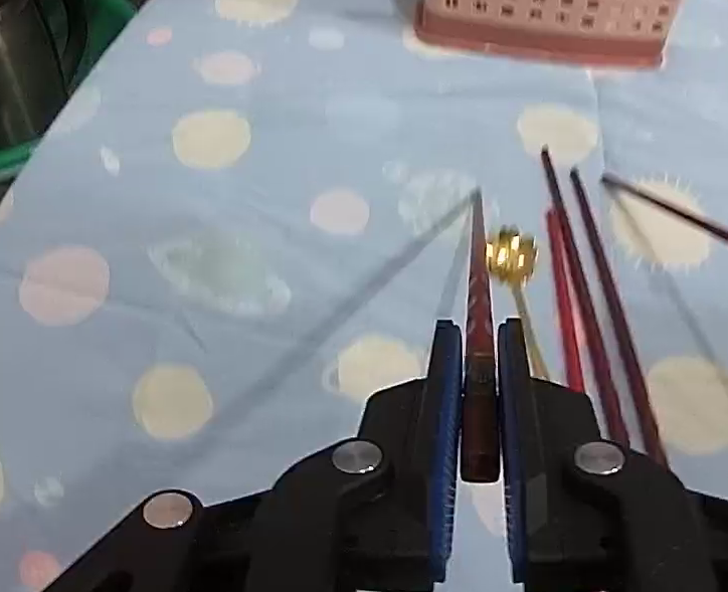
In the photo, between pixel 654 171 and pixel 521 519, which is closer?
pixel 521 519

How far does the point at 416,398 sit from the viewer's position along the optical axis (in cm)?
9.4

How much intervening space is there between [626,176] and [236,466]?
263 millimetres

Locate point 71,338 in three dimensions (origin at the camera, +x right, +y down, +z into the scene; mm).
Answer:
(-135, 24, 264)

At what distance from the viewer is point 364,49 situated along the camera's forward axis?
0.387 m

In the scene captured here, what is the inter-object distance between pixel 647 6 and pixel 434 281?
25.3 centimetres

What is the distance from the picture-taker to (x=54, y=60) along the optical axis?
1.991 feet

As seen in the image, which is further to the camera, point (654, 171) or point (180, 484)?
point (654, 171)

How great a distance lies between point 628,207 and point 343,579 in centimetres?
30.7

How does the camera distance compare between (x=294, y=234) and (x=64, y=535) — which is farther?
(x=294, y=234)

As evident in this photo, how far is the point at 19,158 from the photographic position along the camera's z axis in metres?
0.521

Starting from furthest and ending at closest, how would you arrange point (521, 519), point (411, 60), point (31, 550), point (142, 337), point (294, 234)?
point (411, 60)
point (294, 234)
point (142, 337)
point (31, 550)
point (521, 519)

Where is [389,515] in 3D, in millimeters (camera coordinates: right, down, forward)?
(2, 28, 74)

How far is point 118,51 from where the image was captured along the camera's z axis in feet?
1.232

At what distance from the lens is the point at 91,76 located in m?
0.364

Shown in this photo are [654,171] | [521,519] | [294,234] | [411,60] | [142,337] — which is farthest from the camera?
[411,60]

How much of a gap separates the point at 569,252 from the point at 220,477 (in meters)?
0.199

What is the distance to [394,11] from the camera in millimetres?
415

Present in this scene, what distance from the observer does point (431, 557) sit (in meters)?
0.068

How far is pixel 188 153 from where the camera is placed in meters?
0.327

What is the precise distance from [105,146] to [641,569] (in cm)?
34.1

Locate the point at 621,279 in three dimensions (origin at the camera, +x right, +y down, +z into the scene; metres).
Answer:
(0.129, -0.005, 0.294)

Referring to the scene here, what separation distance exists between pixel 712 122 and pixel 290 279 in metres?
0.301
